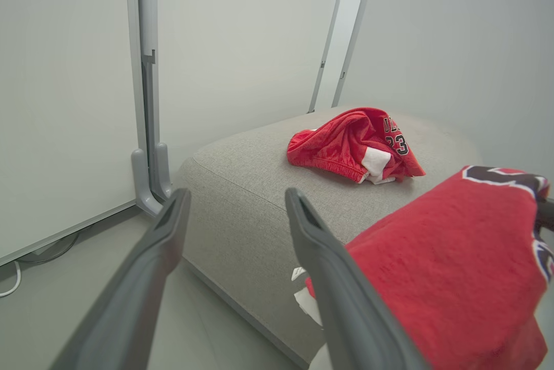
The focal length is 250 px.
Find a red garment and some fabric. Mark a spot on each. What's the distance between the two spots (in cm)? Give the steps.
Red garment: pixel (331, 148), depth: about 39.9 cm
Fabric: pixel (237, 175), depth: about 44.4 cm
Gap across the image: about 15.6 cm
Depth gap = 44.4 - 39.9 = 4.5 cm
Distance = sqrt(gap across the image^2 + depth gap^2) = sqrt(15.6^2 + 4.5^2) = 16.2 cm
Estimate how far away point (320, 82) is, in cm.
145.1
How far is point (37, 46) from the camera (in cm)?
45.8
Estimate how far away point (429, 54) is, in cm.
107.0
